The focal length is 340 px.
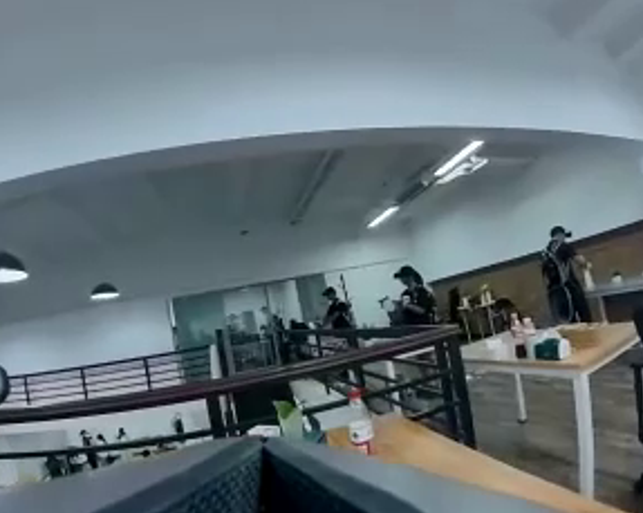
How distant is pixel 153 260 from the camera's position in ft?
20.196

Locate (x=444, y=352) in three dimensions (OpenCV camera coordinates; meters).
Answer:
(0.727, 0.551, 1.907)

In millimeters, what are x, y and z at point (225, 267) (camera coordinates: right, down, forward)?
(-1895, 213, 6486)

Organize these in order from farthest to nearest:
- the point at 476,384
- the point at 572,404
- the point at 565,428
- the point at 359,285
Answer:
the point at 359,285 > the point at 476,384 > the point at 572,404 > the point at 565,428

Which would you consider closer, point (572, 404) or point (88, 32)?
point (88, 32)

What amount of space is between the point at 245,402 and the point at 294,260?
300.3 cm

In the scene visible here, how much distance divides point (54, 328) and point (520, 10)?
8881mm

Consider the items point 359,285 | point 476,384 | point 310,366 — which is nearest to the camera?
point 310,366

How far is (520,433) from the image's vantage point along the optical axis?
2438 millimetres

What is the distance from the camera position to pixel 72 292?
569.4 centimetres

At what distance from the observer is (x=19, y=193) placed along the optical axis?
4.642 feet

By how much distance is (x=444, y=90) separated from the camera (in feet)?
7.007

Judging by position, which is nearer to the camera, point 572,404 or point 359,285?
point 572,404

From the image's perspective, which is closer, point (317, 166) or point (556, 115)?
point (556, 115)

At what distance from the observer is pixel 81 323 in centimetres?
585.0

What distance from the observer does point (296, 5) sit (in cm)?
201.8

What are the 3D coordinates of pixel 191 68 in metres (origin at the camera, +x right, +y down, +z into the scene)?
(-0.711, -1.091, 1.717)

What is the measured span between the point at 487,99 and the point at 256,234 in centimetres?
523.6

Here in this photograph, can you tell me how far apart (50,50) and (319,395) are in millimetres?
5071

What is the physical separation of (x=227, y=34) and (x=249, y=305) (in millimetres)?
5821

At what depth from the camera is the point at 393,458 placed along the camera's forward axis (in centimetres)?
91.5

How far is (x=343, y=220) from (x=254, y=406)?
4.262 m

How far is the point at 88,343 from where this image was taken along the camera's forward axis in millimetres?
5829
